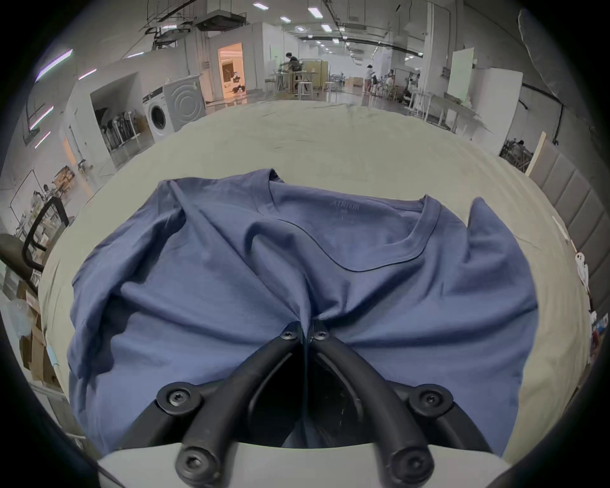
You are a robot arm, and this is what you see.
What distance separates the spot at pixel [160, 197] from the camera? 7.2 inches
What distance separates the spot at pixel [382, 366] from the camera? 3.6 inches
What distance separates the spot at pixel [162, 328] from the camera? 4.0 inches
What distance separates the spot at pixel [319, 121] from the camera? 14.8 inches
What distance separates the spot at pixel [395, 240] from the camera? 5.8 inches
